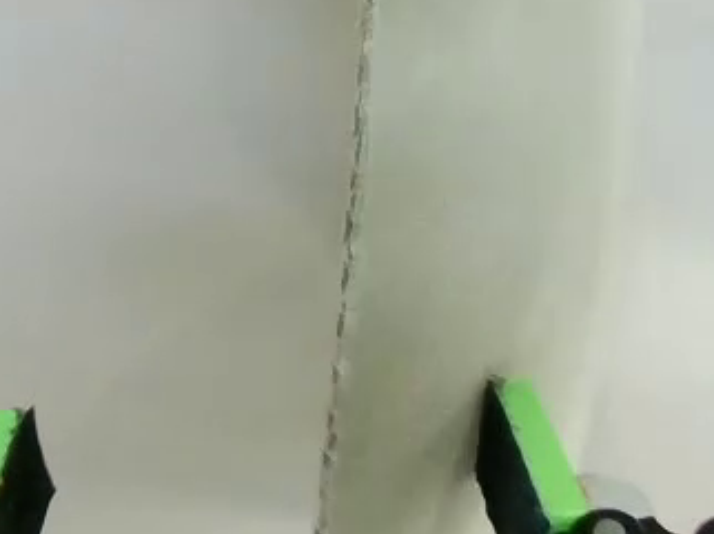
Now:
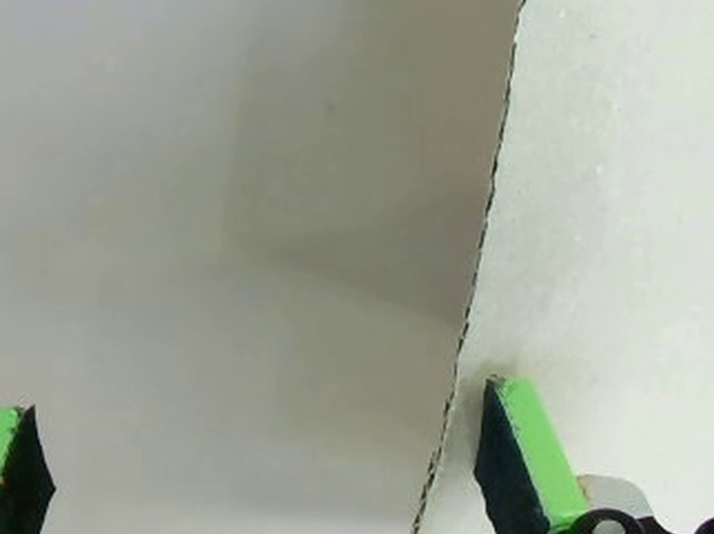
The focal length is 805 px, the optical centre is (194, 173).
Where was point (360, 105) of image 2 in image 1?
[308, 124]
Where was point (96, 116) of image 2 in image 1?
[79, 144]
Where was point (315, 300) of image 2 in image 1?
[281, 306]
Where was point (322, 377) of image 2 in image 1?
[293, 379]
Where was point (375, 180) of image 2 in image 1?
[328, 193]
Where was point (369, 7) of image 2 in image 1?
[310, 34]
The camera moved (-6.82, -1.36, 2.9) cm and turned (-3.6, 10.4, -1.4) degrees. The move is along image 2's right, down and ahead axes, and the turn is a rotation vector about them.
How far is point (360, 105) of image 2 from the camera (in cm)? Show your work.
Match in image 1: (308, 124)
Lens distortion: small
Without the rotation = (308, 124) rotated by (3.6, -10.4, 1.4) degrees = (163, 75)
Parallax in x = 163 - 360 = -197 px
Pixels from centre = 163 - 194 = -31 px
Depth = (focal length * move right - pixels from centre * move ahead) / parallax = (805 * (-6.82) - (-31) * 2.9) / (-197) = (-5490.1 - (-89.9)) / (-197) = -5400.2 / (-197) = 27.4 cm
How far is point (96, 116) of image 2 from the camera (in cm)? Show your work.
Match in image 1: (79, 144)
Lens distortion: small
Without the rotation = (79, 144) rotated by (3.6, -10.4, 1.4) degrees = (-75, 86)
Parallax in x = -75 - 96 = -171 px
Pixels from centre = -75 - 194 = -269 px
Depth = (focal length * move right - pixels from centre * move ahead) / parallax = (805 * (-6.82) - (-269) * 2.9) / (-171) = (-5490.1 - (-780.1)) / (-171) = -4710 / (-171) = 27.5 cm
